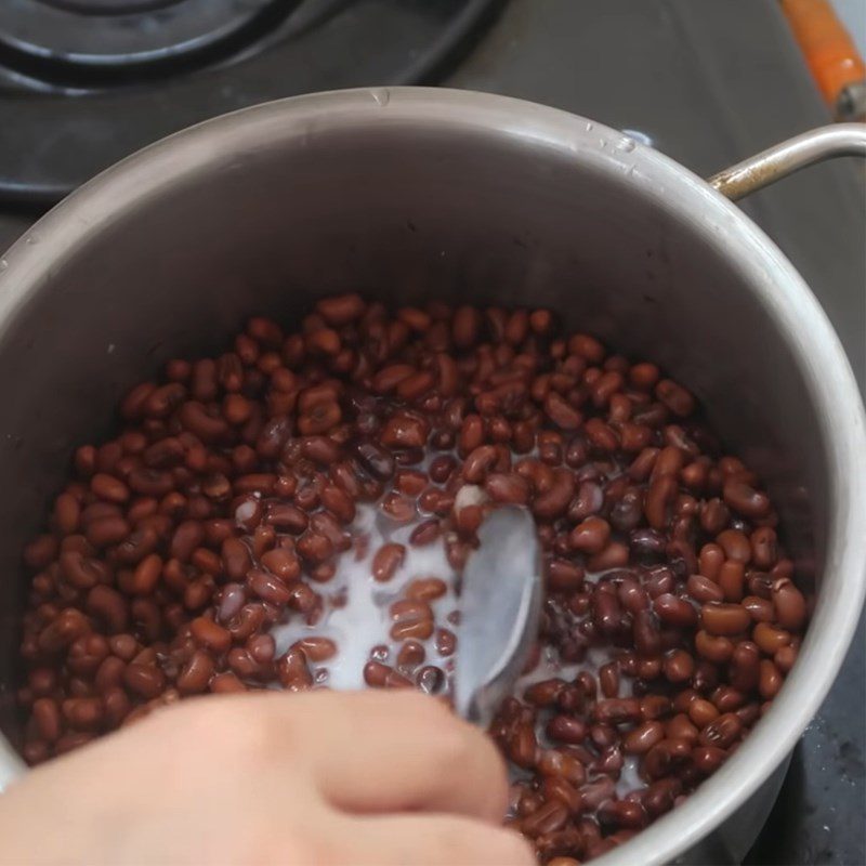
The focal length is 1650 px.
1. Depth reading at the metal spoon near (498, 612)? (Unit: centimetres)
43.6 cm
